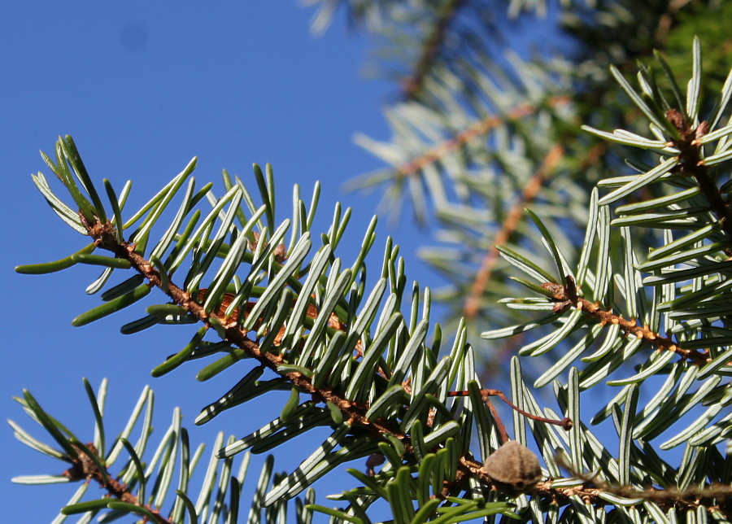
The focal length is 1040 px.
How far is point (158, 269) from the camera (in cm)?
20.7
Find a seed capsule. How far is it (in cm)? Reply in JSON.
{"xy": [513, 469], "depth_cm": 20.0}
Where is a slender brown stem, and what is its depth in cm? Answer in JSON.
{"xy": [326, 393], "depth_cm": 21.5}
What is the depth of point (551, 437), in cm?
22.4
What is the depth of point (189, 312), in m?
0.212
